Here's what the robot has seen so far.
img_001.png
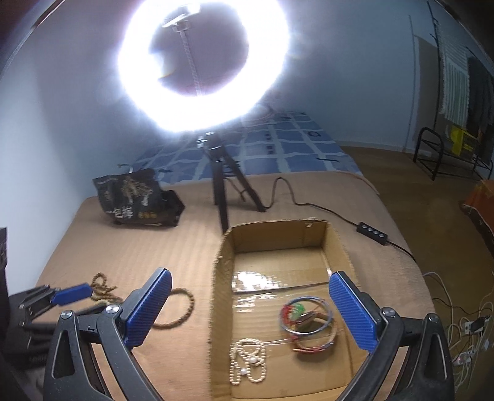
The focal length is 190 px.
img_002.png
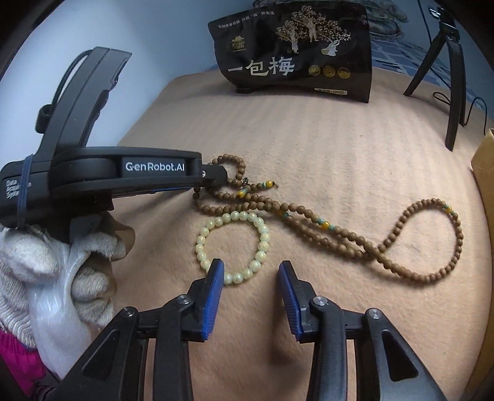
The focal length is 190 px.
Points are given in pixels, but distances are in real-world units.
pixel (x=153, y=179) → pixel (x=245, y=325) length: 10.6 centimetres
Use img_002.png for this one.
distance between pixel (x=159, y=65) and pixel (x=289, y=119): 44.5 centimetres
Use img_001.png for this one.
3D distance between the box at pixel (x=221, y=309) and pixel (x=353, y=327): 18.1 centimetres
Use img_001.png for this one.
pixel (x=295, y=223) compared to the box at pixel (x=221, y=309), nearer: the box at pixel (x=221, y=309)
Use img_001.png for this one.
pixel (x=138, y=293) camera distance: 8.0 centimetres
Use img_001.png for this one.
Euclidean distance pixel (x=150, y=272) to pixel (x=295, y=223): 27.8 centimetres
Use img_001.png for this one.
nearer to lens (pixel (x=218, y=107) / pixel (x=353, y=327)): pixel (x=353, y=327)
